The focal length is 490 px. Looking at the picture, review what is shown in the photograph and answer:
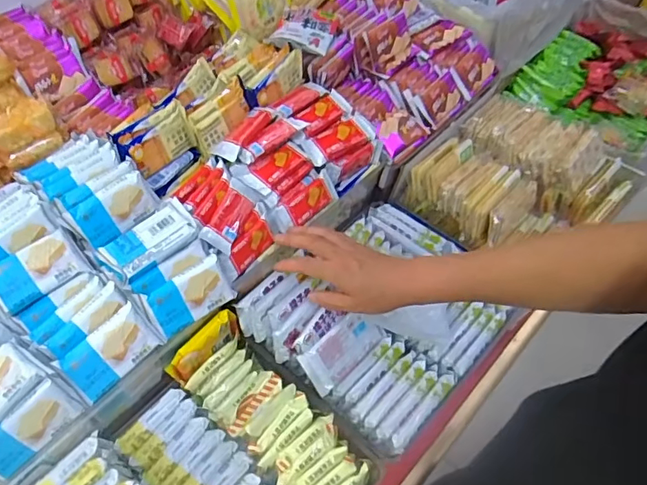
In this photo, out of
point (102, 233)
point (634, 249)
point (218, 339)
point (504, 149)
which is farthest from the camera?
point (504, 149)

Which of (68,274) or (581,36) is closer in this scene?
(68,274)

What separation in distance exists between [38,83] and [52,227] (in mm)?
222

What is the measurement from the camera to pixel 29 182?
1.651ft

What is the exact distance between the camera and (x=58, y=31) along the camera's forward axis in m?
0.63

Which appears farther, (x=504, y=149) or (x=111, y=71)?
(x=504, y=149)

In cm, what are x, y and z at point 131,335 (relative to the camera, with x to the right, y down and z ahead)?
(-19.2, 9.3, 46.4)

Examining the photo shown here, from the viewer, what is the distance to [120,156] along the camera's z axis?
21.21 inches

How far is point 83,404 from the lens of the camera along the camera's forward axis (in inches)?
17.57

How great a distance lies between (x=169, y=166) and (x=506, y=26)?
1.941ft

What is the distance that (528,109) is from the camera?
2.663 feet

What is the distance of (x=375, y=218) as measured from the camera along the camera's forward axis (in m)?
0.73

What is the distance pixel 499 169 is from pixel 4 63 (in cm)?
68.8

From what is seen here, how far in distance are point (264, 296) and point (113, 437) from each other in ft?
0.78

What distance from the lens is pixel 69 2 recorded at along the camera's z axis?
657 millimetres

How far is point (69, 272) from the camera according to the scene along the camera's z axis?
0.48m

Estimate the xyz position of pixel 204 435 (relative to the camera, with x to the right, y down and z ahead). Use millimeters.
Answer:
(-139, 224, 550)

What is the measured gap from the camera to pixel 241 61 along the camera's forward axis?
67.3 centimetres

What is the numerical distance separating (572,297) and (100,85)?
599mm

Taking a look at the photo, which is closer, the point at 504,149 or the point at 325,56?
the point at 325,56

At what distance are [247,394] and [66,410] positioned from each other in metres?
0.20

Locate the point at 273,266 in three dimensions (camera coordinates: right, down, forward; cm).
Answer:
(-6.1, 2.9, 57.7)

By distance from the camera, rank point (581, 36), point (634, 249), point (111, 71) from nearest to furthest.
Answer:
point (634, 249) < point (111, 71) < point (581, 36)
